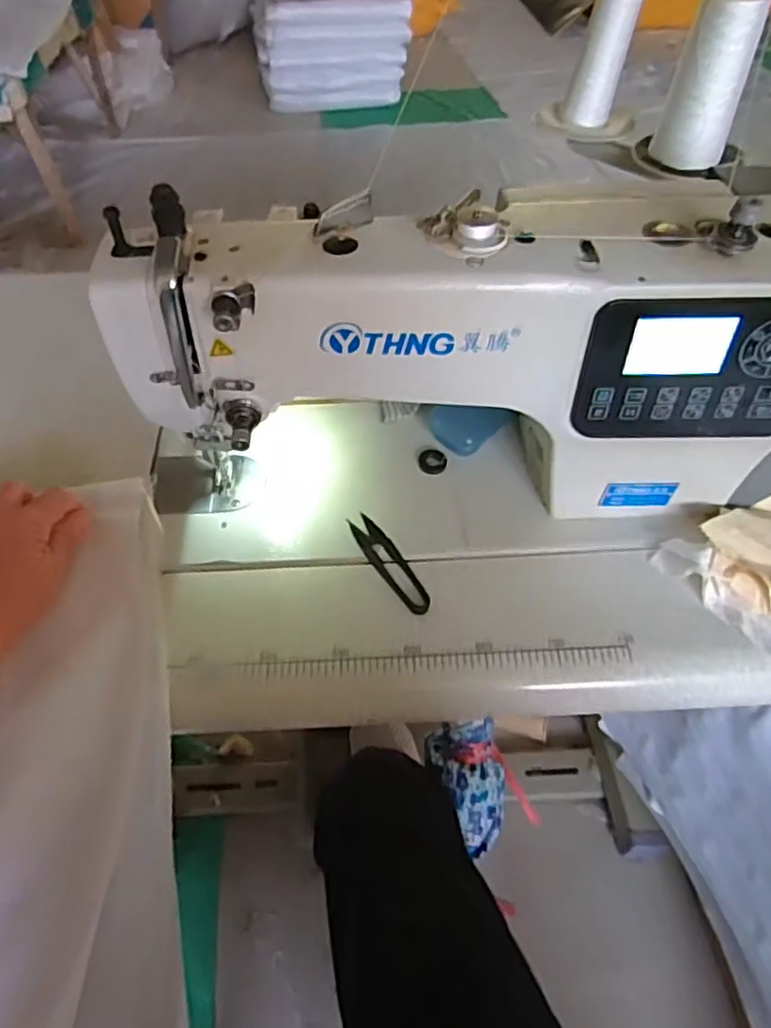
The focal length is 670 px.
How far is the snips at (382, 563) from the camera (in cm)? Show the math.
Opposite edges: (350, 520), (424, 615)
True size ≈ 9.4 cm
Size in pixels = √((424 − 350)² + (615 − 520)²) = 120 px
Depth = focal length × true size ÷ size in pixels = 670 × 9.4 ÷ 120 = 52.5 cm
